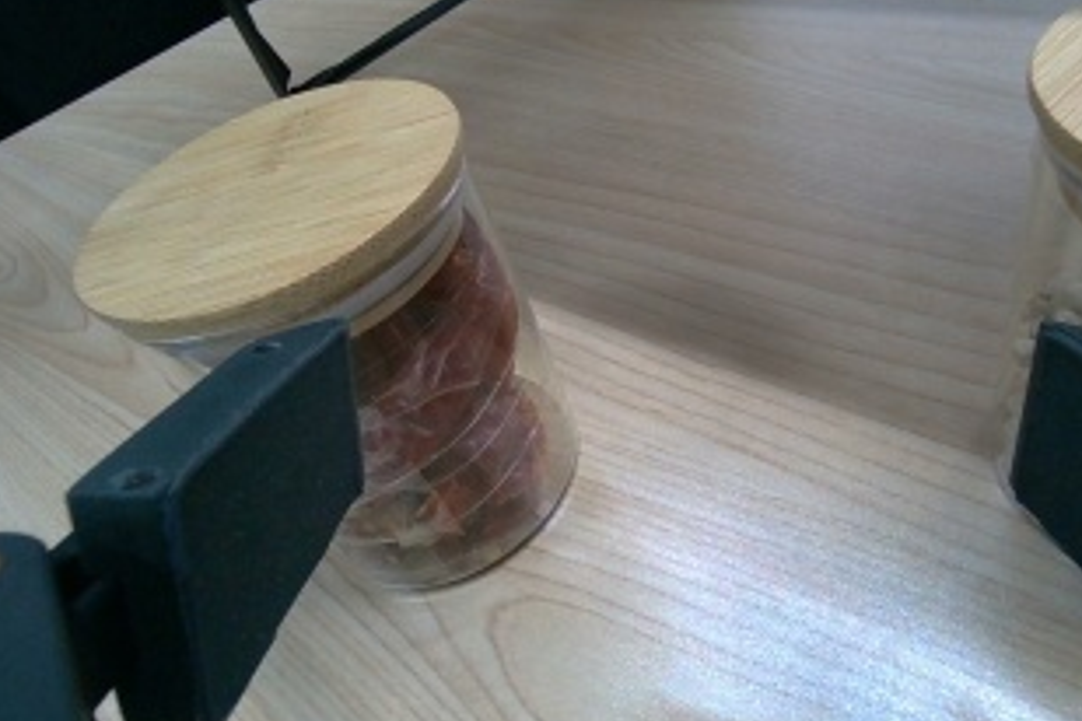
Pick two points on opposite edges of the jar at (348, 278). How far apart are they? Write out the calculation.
True size ≈ 10.2 cm
Edge pixels: (200, 138), (565, 485)
Size in the image = √((565 - 200)² + (485 - 138)²) = 504 px
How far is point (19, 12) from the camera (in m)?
1.004
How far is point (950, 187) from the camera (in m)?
0.216
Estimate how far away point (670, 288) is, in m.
0.212
